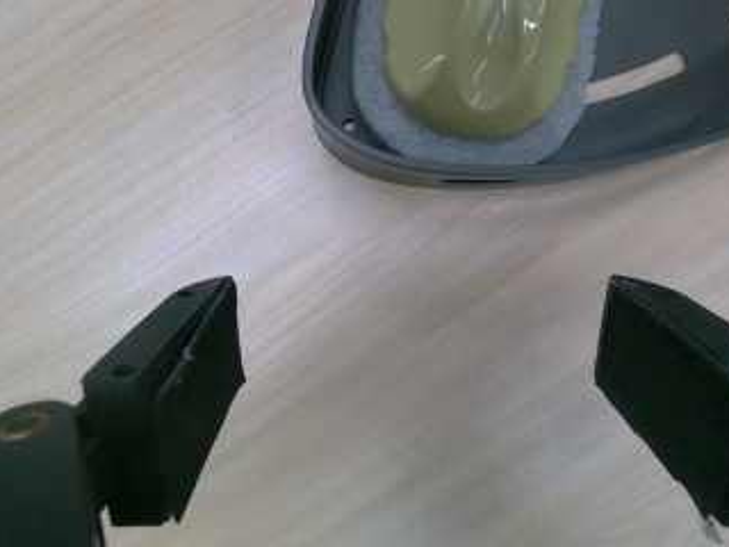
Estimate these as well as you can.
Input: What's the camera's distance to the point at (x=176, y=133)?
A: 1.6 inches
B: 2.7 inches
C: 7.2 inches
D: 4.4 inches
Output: C
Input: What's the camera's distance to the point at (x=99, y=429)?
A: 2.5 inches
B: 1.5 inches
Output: A
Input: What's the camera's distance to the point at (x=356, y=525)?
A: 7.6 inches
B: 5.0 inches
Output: A
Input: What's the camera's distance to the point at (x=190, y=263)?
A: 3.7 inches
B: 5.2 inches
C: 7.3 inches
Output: C
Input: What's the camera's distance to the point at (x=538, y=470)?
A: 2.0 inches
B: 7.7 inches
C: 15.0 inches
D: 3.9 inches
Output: B
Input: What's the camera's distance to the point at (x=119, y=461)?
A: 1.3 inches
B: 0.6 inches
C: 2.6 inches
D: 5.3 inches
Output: C
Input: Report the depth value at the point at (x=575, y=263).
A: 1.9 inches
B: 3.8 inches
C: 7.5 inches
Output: C
